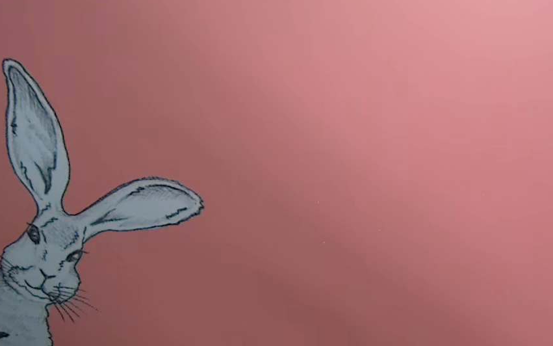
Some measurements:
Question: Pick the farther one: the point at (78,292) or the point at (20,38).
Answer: The point at (78,292)

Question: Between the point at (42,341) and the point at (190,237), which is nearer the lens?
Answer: The point at (190,237)

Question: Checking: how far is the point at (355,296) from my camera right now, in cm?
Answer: About 39.1 centimetres

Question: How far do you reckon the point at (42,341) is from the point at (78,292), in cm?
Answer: About 7.1 centimetres

